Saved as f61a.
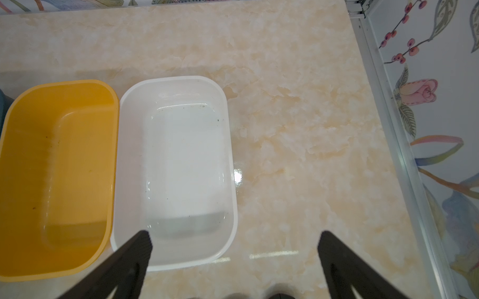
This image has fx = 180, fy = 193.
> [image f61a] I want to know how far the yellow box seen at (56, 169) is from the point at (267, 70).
41.3 cm
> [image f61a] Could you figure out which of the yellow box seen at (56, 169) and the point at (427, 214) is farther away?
the point at (427, 214)
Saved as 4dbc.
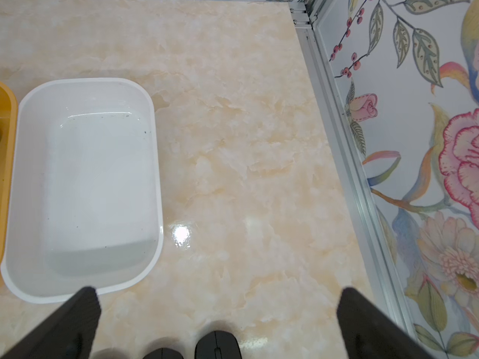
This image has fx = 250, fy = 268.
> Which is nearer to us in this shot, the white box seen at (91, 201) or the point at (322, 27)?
the white box seen at (91, 201)
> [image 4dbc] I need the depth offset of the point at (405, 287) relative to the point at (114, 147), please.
9.7 cm
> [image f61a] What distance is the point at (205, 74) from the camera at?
34.6 cm
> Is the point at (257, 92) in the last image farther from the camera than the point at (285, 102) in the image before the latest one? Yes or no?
yes
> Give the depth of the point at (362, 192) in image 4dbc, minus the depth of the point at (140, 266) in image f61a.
37.5 cm
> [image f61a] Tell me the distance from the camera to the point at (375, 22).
43.2 cm
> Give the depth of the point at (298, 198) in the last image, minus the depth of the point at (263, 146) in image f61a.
9.0 cm
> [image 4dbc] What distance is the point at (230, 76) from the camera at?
44.4 cm
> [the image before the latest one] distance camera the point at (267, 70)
35.4 cm
